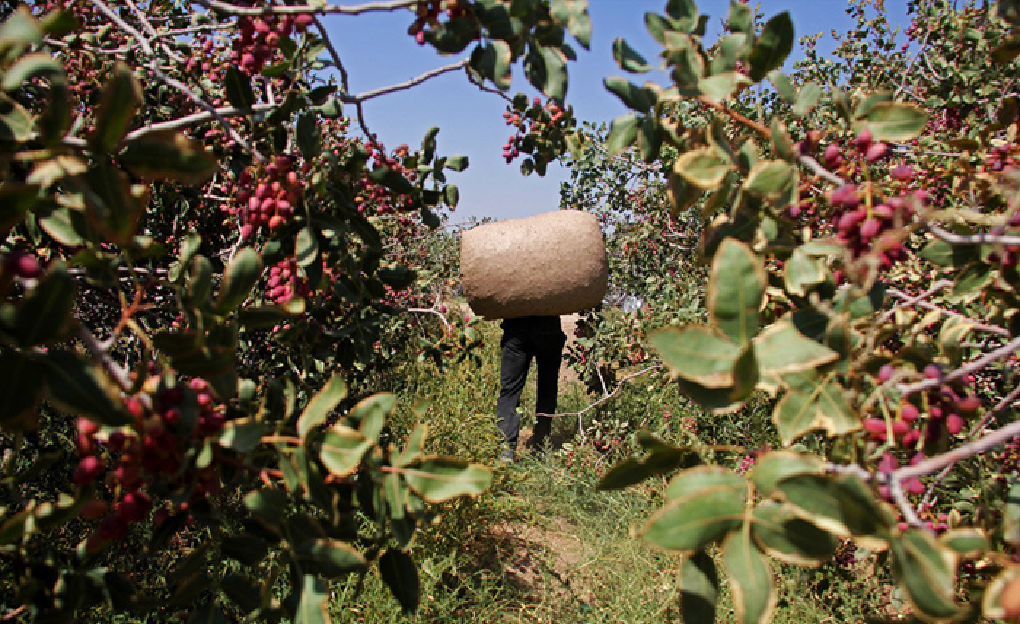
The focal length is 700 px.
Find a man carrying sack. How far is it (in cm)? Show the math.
Location: (534, 301)
Endpoints: (513, 458), (545, 213)
Span in pixels = sqrt((545 - 513)^2 + (458 - 213)^2) = 247 px
Real span ≈ 171.2 cm
Depth = focal length * real span / span in pixels = 700 * 171.2 / 247 = 485.2 cm
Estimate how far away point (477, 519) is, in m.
3.76
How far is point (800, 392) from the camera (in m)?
1.27
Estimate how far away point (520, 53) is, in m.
1.61
